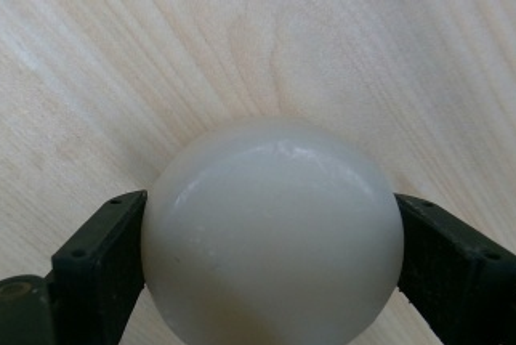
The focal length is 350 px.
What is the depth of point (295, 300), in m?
0.082
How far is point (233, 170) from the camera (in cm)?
7.5
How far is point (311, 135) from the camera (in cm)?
7.9
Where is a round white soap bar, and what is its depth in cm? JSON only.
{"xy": [271, 244], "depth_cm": 7.8}
